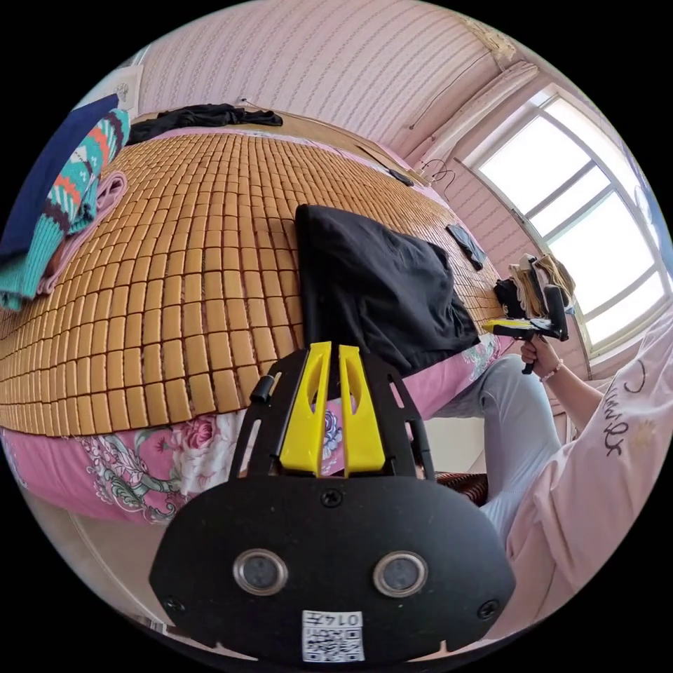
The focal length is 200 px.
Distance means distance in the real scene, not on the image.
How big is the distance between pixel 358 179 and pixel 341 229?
1.680 ft

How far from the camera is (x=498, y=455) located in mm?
332

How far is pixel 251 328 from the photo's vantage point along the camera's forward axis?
21.8 cm

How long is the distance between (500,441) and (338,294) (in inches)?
19.84

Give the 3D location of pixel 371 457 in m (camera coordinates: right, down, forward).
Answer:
(0.012, 0.040, 0.062)

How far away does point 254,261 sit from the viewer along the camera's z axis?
0.810ft

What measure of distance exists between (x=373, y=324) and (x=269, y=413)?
0.742ft

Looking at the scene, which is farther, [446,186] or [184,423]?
[446,186]

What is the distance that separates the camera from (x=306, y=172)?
43.4 cm

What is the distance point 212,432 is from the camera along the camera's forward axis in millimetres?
158

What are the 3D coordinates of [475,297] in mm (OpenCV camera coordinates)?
(480, -160, 581)

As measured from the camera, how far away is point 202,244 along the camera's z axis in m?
0.216

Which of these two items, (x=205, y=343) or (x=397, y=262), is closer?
(x=205, y=343)

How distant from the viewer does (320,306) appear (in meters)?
0.261

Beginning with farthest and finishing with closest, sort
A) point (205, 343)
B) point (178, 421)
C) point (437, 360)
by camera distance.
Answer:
point (437, 360) > point (205, 343) > point (178, 421)

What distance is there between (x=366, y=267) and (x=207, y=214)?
277mm

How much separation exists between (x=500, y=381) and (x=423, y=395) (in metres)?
0.346

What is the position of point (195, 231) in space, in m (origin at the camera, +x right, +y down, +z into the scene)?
(-0.213, -0.165, 0.218)

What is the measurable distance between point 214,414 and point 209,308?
0.388 ft

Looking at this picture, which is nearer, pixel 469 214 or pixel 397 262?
pixel 397 262

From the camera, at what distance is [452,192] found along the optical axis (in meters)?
1.497

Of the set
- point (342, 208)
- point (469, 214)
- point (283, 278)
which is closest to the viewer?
point (283, 278)

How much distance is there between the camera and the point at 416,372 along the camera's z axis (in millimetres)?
300
